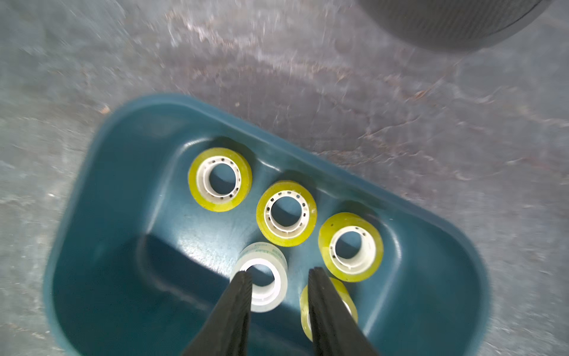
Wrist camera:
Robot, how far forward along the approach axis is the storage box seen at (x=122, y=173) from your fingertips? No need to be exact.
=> Estimated 0.06 m.
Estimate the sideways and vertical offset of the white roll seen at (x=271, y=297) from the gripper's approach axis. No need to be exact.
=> Move 0.01 m to the left and 0.07 m down.
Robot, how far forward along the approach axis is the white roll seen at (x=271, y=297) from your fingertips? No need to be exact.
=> Estimated 0.04 m.
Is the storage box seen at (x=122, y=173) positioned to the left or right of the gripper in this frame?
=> Left for the storage box seen at (x=122, y=173).
